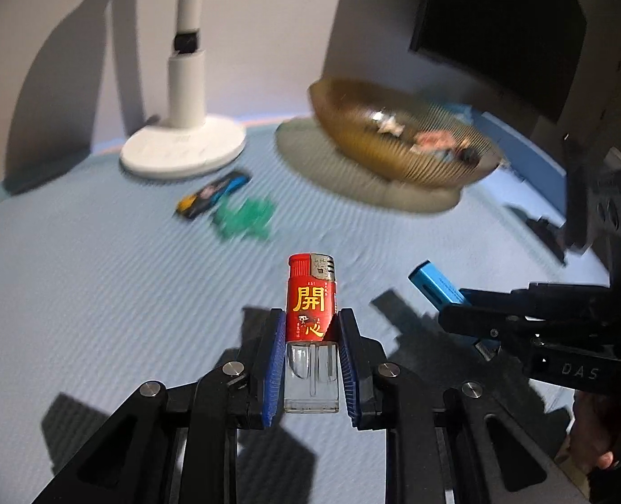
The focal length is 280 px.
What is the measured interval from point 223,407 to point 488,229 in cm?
33.9

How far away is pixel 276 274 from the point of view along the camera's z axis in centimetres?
19.9

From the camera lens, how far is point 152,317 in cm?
15.7

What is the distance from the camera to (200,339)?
15.6 cm

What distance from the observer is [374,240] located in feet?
0.79

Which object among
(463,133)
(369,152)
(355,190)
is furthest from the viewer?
(463,133)

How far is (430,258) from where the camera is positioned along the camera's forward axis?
9.31 inches

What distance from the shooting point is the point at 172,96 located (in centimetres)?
26.9

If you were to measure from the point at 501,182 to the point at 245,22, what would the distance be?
515mm

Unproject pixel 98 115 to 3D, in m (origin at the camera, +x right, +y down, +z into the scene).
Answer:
(-0.310, -0.197, 0.276)

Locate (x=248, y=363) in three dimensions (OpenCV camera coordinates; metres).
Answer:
(-0.020, 0.036, 0.083)

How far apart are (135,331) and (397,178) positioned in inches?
10.72

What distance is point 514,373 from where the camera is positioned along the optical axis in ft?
0.54

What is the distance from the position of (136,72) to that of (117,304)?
1.063ft

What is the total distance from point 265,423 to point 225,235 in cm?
17.1

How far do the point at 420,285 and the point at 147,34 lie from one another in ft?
1.41

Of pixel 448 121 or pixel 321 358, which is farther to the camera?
pixel 448 121

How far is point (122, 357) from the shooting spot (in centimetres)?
13.4

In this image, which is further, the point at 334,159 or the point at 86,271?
the point at 334,159

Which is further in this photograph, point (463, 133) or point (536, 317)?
point (463, 133)

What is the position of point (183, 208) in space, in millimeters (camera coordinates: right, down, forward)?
(-107, -37, 214)

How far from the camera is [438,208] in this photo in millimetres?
295

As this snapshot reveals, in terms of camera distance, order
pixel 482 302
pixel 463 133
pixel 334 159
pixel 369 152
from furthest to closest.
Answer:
pixel 463 133
pixel 334 159
pixel 369 152
pixel 482 302
